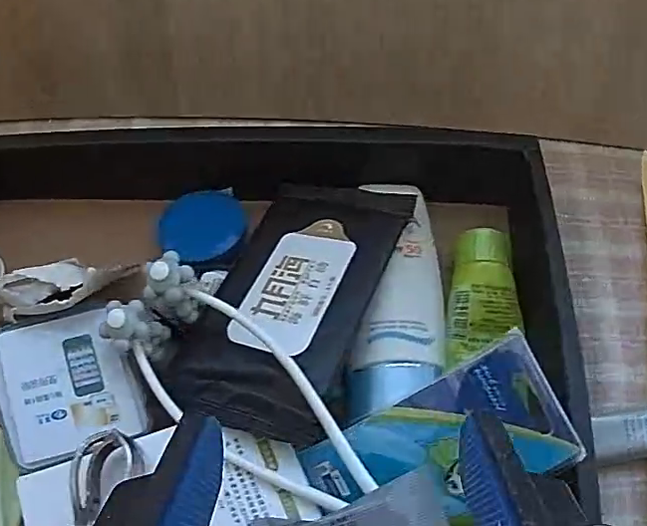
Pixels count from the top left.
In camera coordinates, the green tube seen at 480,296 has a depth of 29.1 centimetres.
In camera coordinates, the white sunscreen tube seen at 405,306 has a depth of 28.1 centimetres.
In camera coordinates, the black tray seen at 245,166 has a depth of 33.3 centimetres.
